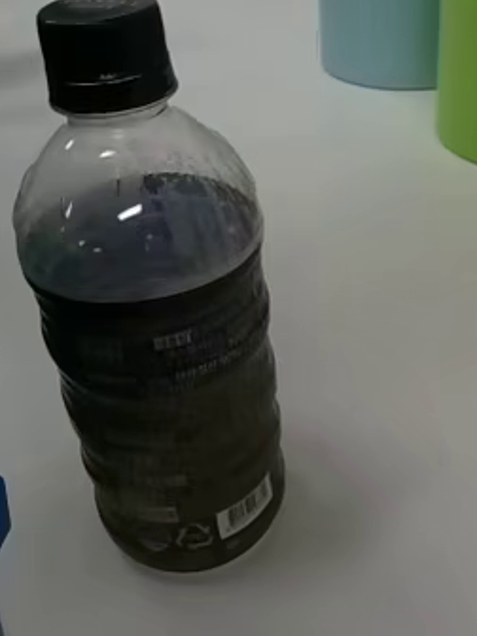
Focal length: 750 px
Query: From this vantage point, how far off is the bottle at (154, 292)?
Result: 18.8 cm
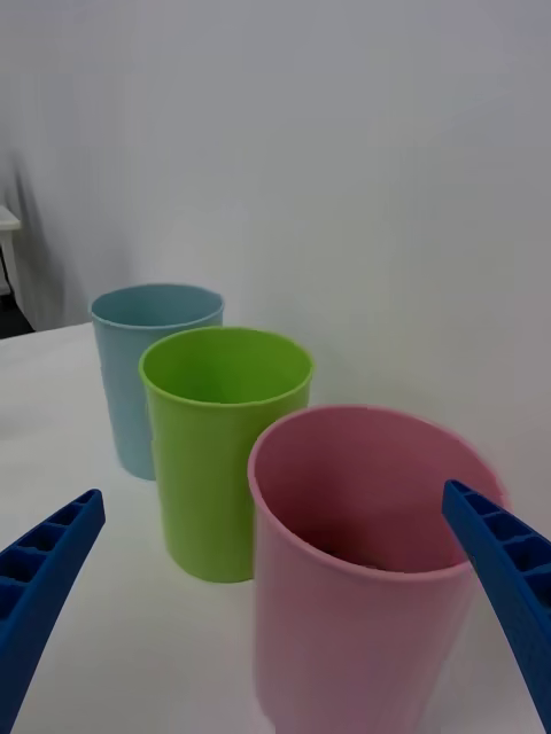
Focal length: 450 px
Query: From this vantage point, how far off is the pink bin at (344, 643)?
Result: 25.8 cm
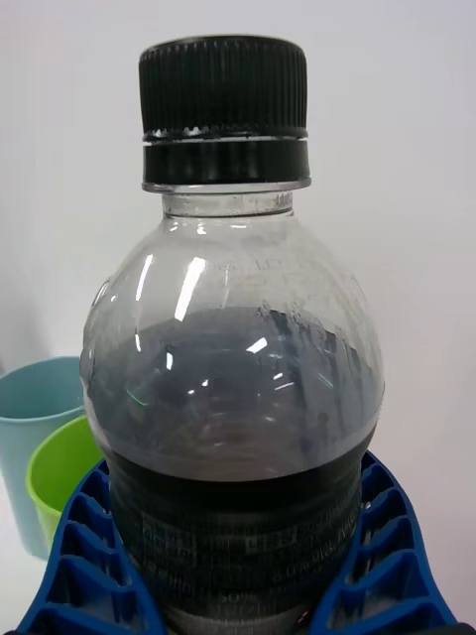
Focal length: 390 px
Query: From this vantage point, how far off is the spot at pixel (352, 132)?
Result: 35.7 cm
